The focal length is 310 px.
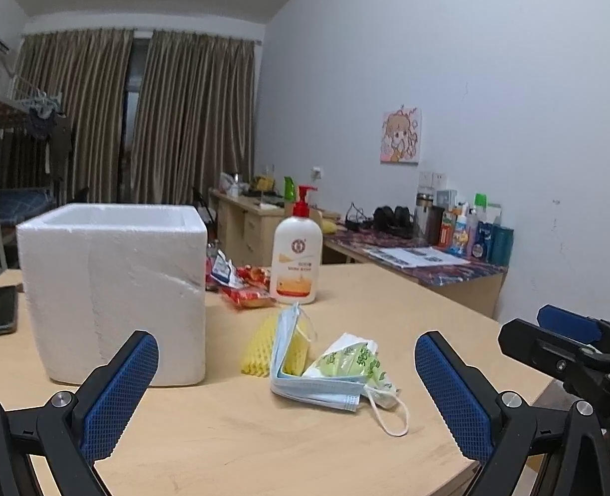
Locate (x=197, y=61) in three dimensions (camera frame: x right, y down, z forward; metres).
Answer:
(-1.317, -2.336, 3.162)

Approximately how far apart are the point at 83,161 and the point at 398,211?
345.8 centimetres

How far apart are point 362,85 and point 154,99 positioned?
2592 mm

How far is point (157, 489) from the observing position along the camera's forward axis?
14.8 cm

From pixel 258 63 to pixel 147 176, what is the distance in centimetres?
209.6

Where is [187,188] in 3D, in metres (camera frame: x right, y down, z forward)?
(-1.424, -0.720, 3.506)

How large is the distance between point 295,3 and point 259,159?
1.977 metres

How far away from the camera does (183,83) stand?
3160 millimetres

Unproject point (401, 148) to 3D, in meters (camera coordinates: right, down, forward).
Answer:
(0.530, -0.536, 1.554)

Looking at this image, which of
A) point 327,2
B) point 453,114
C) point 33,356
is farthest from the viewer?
point 327,2

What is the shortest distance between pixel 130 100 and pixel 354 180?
304.3 centimetres

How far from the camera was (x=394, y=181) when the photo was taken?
5.325ft

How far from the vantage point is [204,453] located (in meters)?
0.196

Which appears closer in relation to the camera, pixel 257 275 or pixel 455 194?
pixel 257 275

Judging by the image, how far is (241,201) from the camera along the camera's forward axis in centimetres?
235.9

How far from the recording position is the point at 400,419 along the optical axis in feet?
0.853

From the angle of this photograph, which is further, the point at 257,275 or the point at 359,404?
the point at 257,275

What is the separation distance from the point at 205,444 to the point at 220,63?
4.113 metres

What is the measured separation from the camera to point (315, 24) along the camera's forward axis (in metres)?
2.284

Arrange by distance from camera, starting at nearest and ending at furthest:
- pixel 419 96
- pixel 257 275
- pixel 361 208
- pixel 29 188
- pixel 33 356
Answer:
pixel 33 356 < pixel 257 275 < pixel 419 96 < pixel 361 208 < pixel 29 188

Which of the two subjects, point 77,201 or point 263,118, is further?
point 263,118

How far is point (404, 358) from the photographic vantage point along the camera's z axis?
14.89 inches

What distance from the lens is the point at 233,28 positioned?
3258 mm
